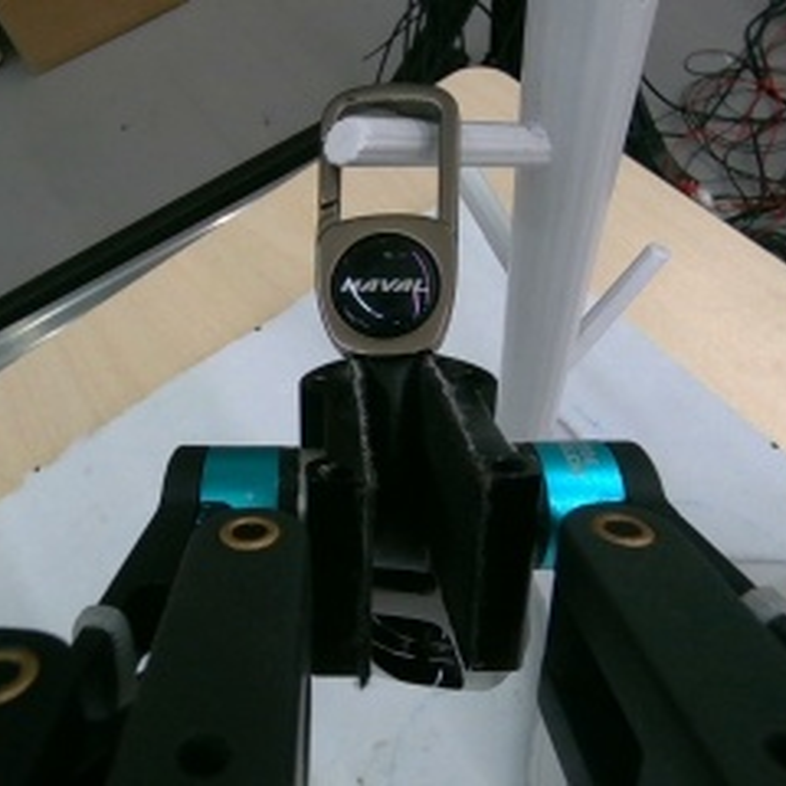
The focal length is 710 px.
- What does the black round HAVAL badge seen at (388, 270) measure across?
- 0.016 m
